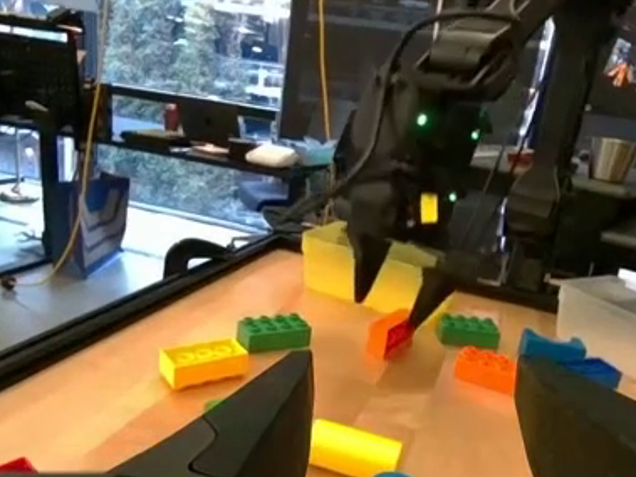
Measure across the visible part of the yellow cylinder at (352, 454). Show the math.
Actual size ≈ 3.2 cm
Endpoints: (346, 476), (361, 428)
Size in pixels = √((361 - 346)² + (476 - 428)²) = 50 px
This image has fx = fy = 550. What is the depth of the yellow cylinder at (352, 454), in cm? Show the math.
Distance from the camera = focal length × actual size / size in pixels = 550 × 3.2 / 50 = 35.2 cm
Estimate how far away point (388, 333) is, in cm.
53.3
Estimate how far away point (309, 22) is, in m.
3.08
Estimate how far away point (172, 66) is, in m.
3.32
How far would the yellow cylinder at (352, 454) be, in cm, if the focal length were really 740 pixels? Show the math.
Distance from the camera = focal length × actual size / size in pixels = 740 × 3.2 / 50 = 47.4 cm
